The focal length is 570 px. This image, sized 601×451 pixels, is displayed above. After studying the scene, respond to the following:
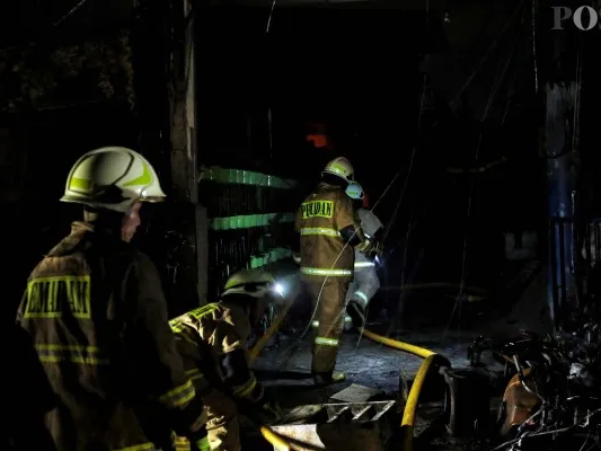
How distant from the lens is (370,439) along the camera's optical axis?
4.06m

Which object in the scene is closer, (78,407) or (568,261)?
(78,407)

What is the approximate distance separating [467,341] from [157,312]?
7586 mm

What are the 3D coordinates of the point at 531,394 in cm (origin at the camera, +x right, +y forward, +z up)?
(206, 500, -150)

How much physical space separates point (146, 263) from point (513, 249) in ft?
49.4

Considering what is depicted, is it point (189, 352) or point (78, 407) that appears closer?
point (78, 407)

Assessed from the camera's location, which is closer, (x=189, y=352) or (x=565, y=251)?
(x=189, y=352)

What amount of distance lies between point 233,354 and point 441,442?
8.72 feet

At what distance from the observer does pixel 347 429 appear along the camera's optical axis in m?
4.01

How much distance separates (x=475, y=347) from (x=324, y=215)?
253cm

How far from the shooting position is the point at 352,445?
13.2 ft

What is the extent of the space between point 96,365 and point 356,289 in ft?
24.2

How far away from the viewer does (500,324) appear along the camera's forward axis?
35.8ft

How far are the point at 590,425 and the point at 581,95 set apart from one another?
22.9 ft

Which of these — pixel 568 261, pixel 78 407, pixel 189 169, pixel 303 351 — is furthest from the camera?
pixel 568 261

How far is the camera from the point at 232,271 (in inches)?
341

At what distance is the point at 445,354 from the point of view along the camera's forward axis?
8.57 m

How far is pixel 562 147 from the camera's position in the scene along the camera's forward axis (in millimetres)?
10922

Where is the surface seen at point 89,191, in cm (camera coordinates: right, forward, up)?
(-115, 312, 19)

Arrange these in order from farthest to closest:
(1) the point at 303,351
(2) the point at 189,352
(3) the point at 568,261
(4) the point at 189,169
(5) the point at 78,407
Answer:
(3) the point at 568,261, (1) the point at 303,351, (4) the point at 189,169, (2) the point at 189,352, (5) the point at 78,407

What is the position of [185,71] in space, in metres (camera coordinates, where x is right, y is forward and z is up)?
(-1.23, 6.08, 1.65)

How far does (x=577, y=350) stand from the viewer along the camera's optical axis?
796 cm

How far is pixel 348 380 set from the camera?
730 cm
